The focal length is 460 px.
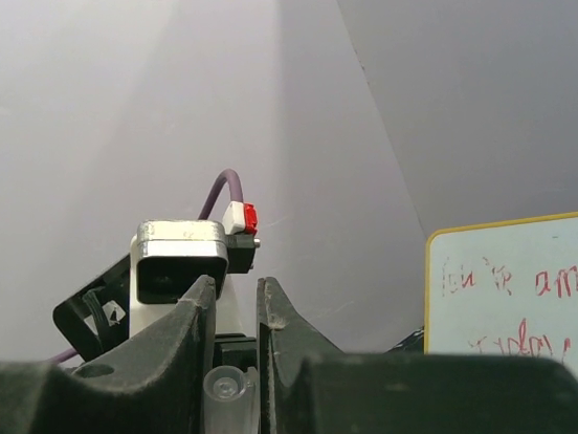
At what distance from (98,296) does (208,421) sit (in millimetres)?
183

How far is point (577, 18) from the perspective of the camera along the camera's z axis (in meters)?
0.563

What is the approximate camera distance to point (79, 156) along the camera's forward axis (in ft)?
2.205

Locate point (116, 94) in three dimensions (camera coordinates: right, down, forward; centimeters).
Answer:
(-26.9, -19.0, 69.5)

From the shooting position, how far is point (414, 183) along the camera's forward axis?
0.919 meters

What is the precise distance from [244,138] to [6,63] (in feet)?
1.227

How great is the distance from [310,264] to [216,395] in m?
0.749

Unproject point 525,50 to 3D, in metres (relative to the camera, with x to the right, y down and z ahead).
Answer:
(0.312, -0.220, 0.629)

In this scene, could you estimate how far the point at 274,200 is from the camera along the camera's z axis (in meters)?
0.818

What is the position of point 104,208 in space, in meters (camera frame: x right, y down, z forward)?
(-0.288, -0.014, 0.689)

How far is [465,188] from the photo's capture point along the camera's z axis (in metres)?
0.815

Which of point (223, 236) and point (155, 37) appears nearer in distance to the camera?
point (223, 236)

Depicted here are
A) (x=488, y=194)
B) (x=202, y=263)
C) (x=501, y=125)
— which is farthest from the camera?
(x=488, y=194)

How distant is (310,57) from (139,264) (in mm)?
727

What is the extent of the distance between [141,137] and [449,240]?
1.601ft

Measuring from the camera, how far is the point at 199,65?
75.4 cm

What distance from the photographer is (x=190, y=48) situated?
29.38 inches

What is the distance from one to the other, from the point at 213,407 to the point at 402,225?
0.879m

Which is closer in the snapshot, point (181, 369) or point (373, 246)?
point (181, 369)

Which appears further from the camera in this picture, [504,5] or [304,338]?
[504,5]

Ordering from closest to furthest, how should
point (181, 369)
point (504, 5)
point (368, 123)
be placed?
point (181, 369)
point (504, 5)
point (368, 123)

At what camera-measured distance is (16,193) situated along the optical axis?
2.081 ft

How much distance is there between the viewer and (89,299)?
0.860 ft
